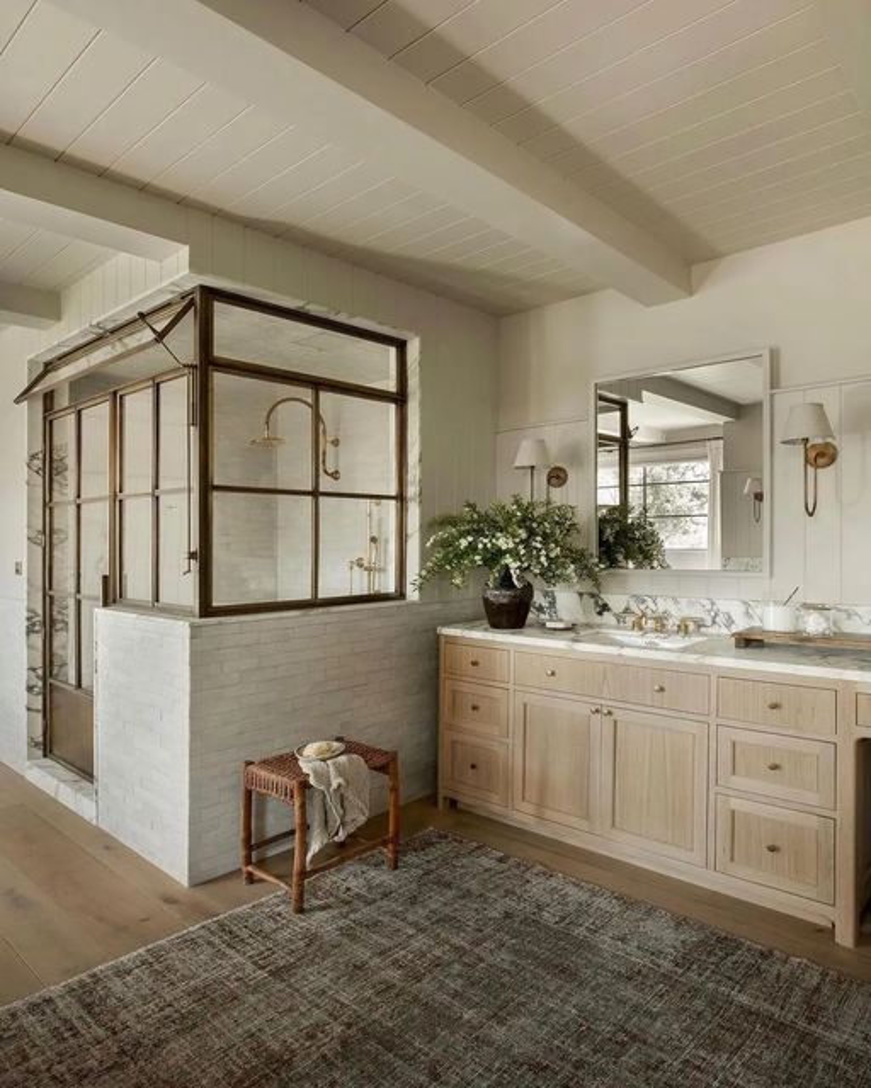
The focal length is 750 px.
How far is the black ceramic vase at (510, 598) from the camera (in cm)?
356.2
